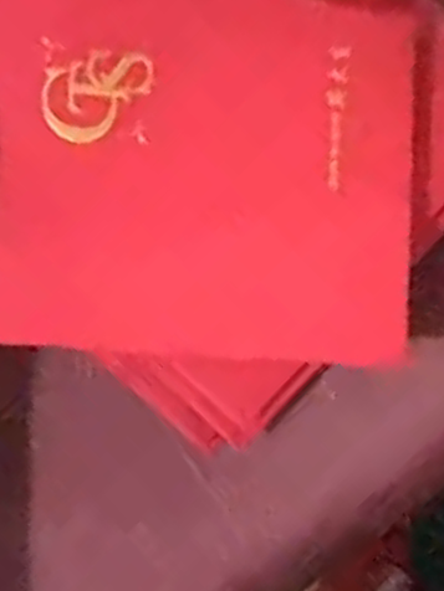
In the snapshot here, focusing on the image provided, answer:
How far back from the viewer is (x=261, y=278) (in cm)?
23.1

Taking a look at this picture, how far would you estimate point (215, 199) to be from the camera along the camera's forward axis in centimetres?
23.5

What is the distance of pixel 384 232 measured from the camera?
237mm

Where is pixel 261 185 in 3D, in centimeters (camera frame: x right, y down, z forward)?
(1.1, -3.0, 23.6)

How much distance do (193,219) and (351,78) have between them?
58mm

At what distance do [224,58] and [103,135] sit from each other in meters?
0.040

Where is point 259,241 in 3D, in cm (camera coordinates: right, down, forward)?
(1.0, -1.4, 23.3)

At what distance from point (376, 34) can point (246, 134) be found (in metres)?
0.046

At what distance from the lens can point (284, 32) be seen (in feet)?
0.793

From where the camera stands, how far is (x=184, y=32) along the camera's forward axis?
0.789 feet

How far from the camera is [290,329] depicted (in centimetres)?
22.9

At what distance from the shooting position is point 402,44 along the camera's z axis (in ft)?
0.814

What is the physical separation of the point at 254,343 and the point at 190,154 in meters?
0.055

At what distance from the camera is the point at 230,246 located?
232 mm

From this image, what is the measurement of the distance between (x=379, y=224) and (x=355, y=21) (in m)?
0.057

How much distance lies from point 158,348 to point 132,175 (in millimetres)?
48

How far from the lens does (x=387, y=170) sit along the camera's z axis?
23.9cm

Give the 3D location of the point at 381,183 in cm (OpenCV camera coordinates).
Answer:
(4.3, -3.0, 23.9)
